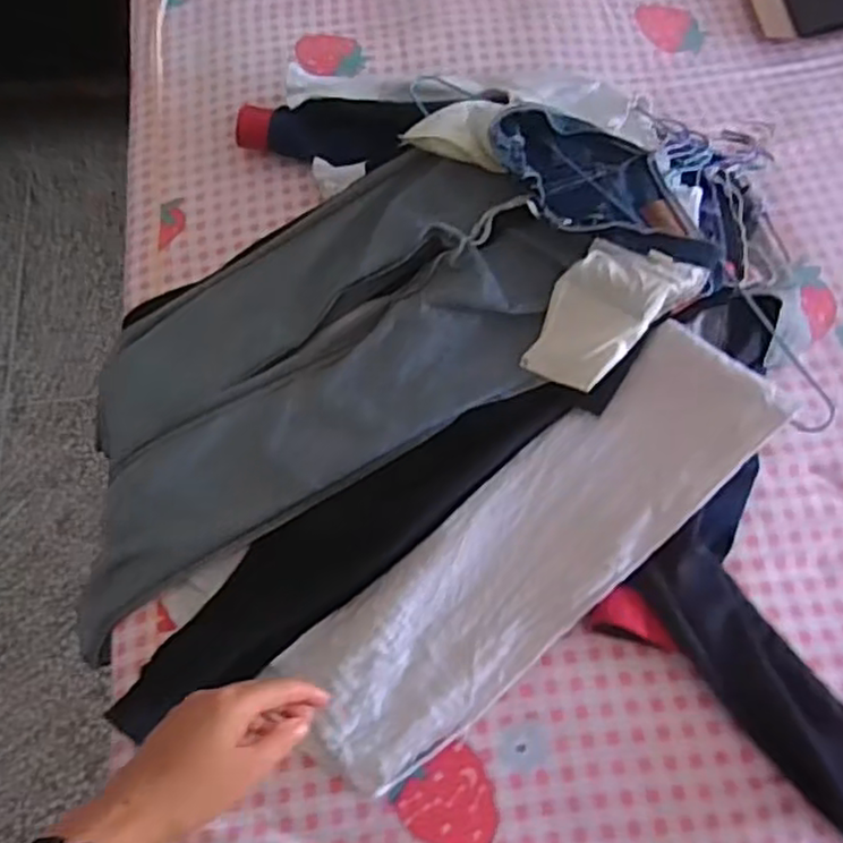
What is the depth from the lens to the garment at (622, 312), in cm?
93.6
